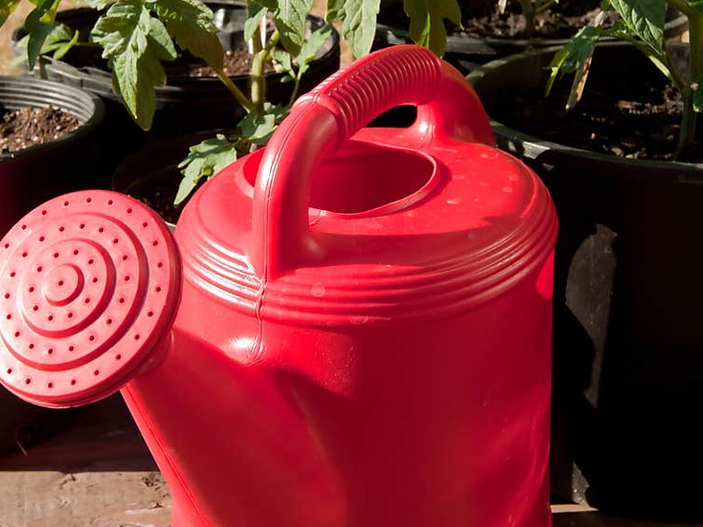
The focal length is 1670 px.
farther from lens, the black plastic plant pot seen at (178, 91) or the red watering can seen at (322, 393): the black plastic plant pot
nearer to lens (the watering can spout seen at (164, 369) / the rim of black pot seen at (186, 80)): the watering can spout
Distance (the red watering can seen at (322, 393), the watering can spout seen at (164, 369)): 8 centimeters
